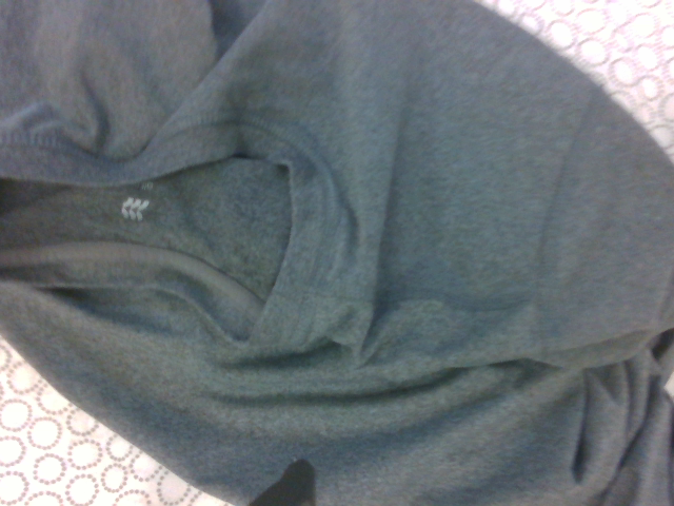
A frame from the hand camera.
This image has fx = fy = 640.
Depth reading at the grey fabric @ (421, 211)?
Roughly 28.8 cm.
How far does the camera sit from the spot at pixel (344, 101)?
It's about 29.5 cm away.
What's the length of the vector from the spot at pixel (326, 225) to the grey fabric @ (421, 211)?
They're about 4.4 cm apart.
